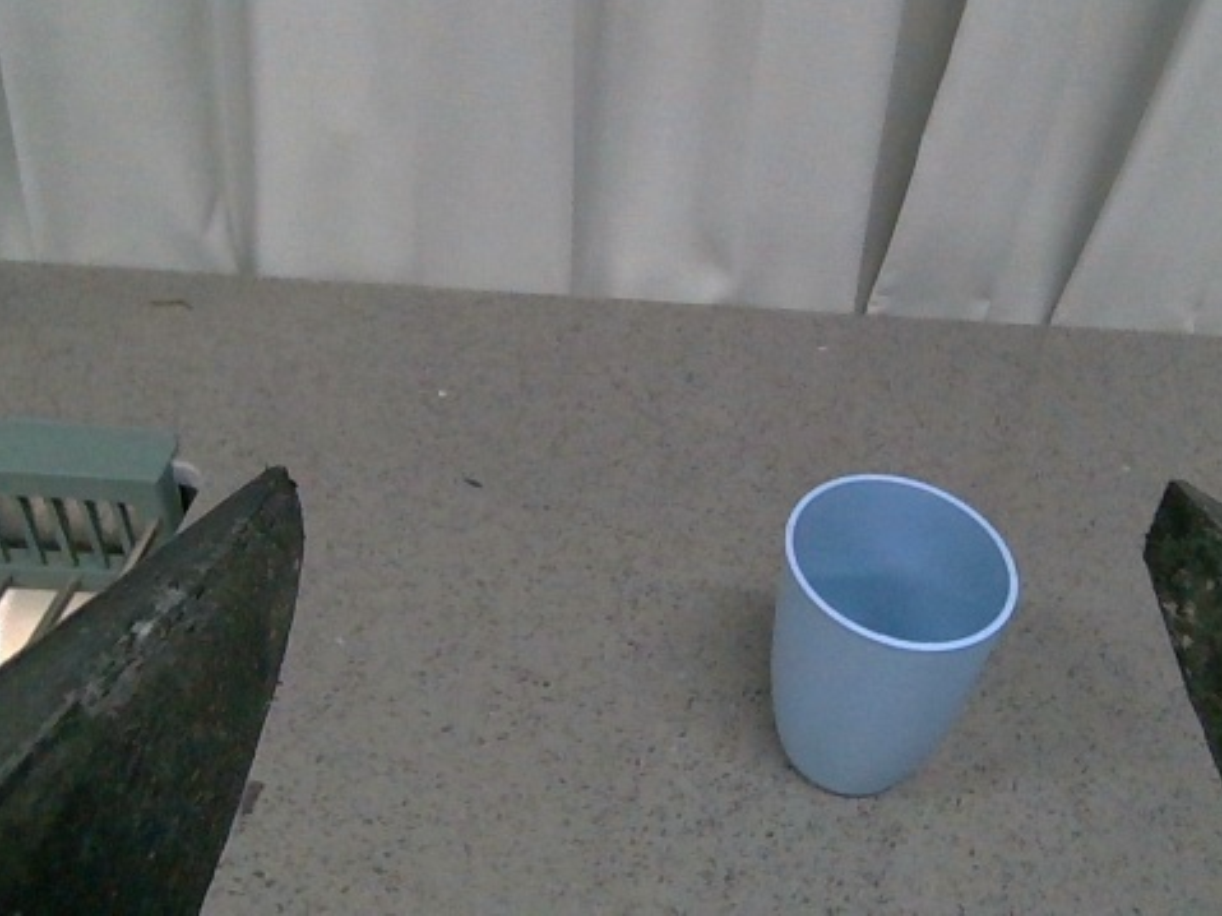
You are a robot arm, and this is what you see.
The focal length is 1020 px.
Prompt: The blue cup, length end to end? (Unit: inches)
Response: about 4.5 inches

